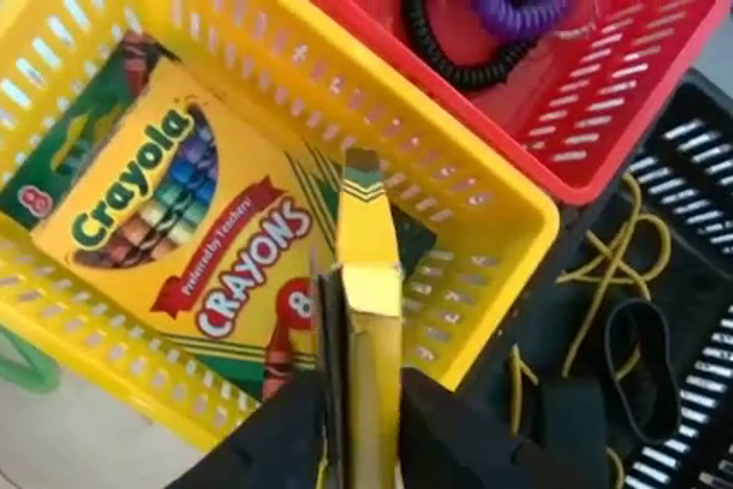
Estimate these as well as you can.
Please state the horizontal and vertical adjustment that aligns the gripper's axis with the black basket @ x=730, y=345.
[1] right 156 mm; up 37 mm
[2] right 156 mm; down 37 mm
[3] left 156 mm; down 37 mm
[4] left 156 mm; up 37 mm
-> 2
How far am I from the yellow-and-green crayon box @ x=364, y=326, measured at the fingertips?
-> 27 mm
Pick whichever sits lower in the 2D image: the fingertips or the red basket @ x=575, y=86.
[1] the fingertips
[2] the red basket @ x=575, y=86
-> 1
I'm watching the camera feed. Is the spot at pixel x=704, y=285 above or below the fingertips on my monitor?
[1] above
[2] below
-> 1
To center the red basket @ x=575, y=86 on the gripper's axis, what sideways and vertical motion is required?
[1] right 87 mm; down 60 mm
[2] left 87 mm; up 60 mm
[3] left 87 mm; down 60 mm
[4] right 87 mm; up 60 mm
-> 4
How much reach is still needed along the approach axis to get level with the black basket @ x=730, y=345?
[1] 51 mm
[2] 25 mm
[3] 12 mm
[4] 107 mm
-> 4
